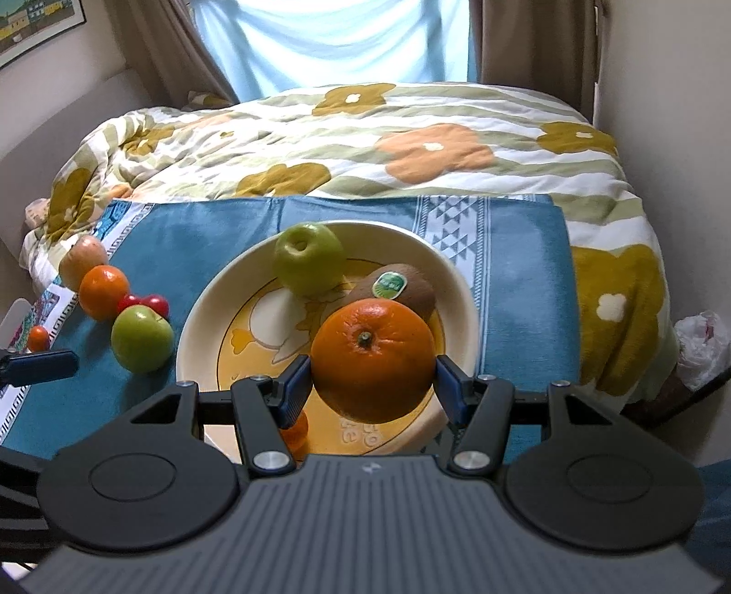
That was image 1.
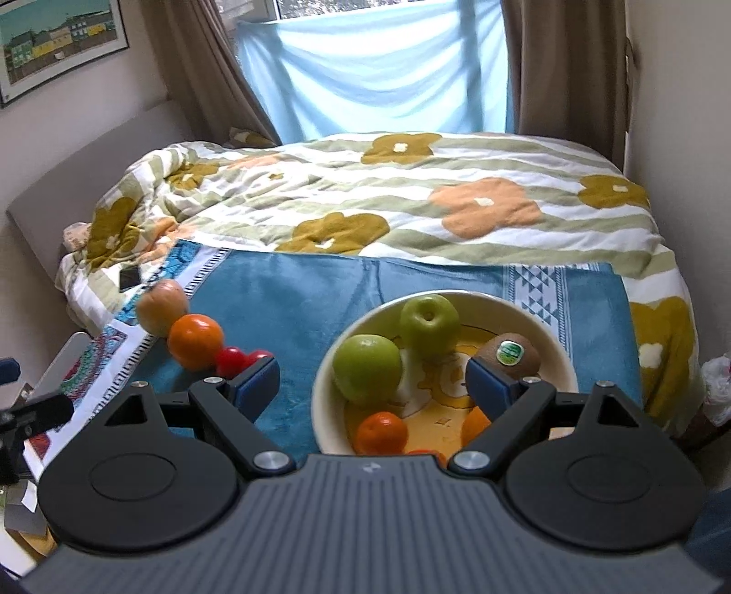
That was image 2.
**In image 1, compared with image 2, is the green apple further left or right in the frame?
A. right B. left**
B

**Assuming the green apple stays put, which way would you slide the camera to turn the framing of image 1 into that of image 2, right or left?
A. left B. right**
A

